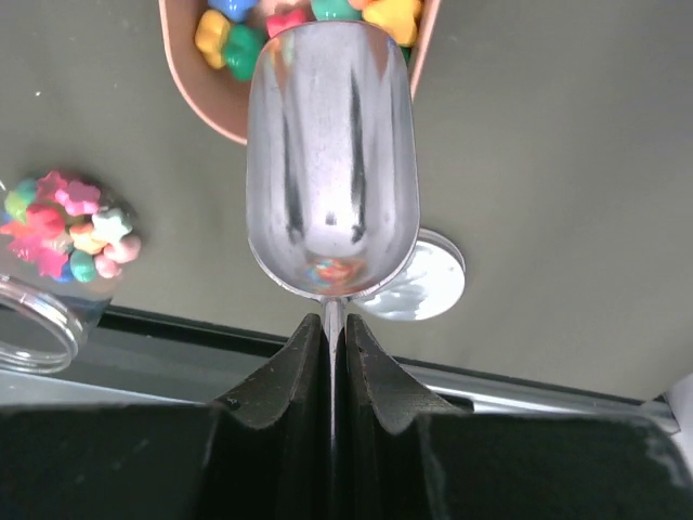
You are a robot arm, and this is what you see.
Query: From where this photo was taken, how far away is pixel (620, 356)?
Result: Around 36 centimeters
Query: Looking at this photo, is pixel (465, 184) farther from the camera than pixel (523, 369)? Reply YES or NO.
Result: NO
Query: How far are pixel (679, 371) and pixel (264, 242) from each other?
Result: Around 41 centimeters
Query: How far off is pixel (250, 326) from whoever took this picture?
Result: Around 38 centimeters
Query: Estimate the camera's range to pixel (679, 371).
Result: Around 37 centimeters
Query: Depth estimate for pixel (195, 44), please.
Result: Around 19 centimeters
